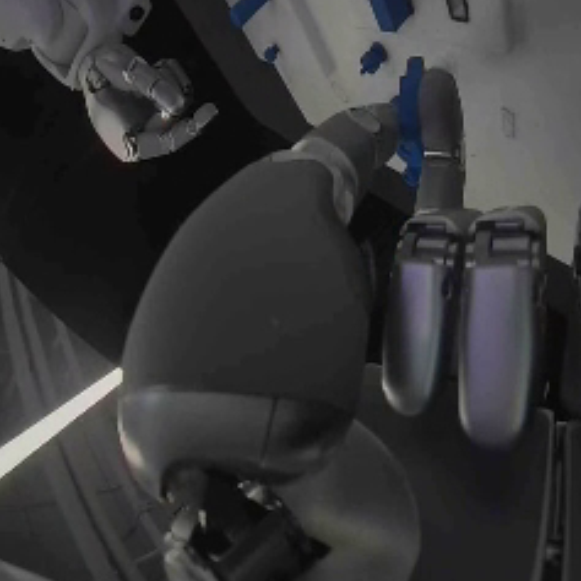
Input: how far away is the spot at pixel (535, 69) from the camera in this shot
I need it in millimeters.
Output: Roughly 110 millimeters.
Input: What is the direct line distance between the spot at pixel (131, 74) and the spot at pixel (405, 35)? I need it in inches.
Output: roughly 11.5 inches
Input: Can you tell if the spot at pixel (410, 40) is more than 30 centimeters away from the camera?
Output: No
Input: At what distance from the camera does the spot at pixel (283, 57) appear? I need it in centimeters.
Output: Somewhere near 30.7 centimeters.
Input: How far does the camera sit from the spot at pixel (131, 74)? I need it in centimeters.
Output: Approximately 31.0 centimeters.
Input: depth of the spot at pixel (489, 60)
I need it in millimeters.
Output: 129 millimeters or so.
